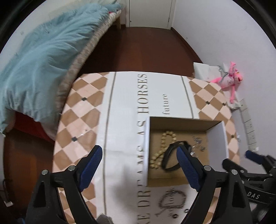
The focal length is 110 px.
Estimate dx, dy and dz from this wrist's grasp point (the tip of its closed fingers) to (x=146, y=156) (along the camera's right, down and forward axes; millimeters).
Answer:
(12, 26, 25)

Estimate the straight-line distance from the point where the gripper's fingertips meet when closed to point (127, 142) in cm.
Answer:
10.8

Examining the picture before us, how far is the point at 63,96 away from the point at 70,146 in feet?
0.742

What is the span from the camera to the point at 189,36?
1.087 m

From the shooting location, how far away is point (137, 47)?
115.5 cm

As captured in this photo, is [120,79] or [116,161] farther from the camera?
[120,79]

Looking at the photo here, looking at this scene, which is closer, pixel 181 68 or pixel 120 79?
pixel 120 79

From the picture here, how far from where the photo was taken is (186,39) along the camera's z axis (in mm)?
1214

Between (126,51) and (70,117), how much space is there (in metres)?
1.177

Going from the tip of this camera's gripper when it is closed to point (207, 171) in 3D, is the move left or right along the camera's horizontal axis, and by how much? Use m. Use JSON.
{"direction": "right", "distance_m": 0.054}

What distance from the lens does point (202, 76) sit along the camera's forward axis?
0.696 m

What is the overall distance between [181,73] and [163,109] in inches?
36.04

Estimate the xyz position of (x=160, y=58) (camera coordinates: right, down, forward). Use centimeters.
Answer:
(25.6, -68.1, 107.0)

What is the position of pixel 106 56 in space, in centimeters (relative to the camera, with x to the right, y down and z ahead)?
(-38.6, -71.2, 105.4)

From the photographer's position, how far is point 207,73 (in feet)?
2.341

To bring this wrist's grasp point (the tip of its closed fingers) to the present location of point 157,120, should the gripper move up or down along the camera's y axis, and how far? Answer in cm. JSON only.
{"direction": "up", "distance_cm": 2.8}

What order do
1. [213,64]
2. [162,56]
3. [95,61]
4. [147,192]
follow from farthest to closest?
[162,56] → [95,61] → [213,64] → [147,192]

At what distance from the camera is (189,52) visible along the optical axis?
1200 millimetres

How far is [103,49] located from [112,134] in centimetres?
134.5

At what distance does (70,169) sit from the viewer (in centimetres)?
6.4

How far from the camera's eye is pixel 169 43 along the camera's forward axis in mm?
1278

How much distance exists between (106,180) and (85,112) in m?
0.181

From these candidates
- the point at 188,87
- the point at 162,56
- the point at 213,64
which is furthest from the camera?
the point at 162,56

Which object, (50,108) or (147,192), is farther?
(50,108)

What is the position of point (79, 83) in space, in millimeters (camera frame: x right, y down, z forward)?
(-202, -114, 304)

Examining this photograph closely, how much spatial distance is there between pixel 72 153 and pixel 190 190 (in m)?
0.301

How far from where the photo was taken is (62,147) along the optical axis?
0.706 feet
